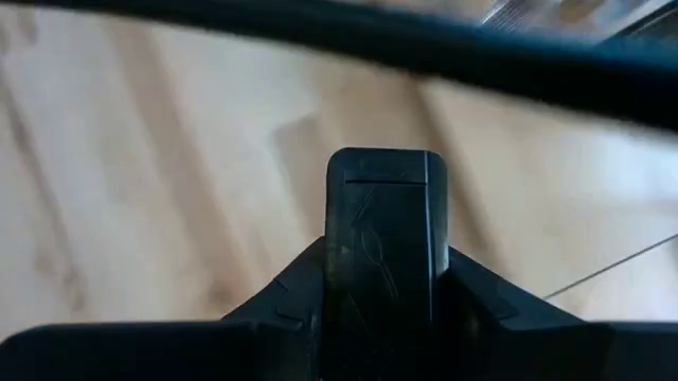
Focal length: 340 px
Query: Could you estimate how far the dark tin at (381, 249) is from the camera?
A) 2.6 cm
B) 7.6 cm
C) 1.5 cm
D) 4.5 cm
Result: B
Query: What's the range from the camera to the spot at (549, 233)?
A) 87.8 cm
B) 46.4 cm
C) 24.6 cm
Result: C
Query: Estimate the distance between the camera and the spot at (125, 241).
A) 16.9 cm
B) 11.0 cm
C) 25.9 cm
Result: C
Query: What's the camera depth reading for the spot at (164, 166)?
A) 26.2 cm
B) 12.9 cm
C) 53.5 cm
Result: A
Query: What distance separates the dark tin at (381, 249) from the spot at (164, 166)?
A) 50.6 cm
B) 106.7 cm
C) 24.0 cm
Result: C
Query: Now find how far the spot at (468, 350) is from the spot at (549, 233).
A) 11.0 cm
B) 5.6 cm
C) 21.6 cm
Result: C
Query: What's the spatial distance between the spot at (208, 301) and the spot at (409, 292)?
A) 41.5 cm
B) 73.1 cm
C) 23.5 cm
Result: C
